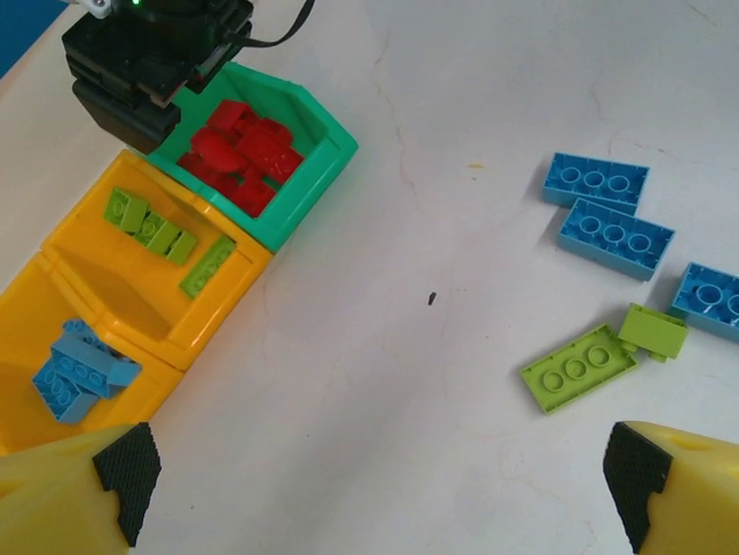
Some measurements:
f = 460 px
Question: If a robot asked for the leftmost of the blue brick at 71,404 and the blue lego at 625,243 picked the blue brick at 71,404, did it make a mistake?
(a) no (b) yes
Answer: a

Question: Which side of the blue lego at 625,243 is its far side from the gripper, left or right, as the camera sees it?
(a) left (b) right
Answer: b

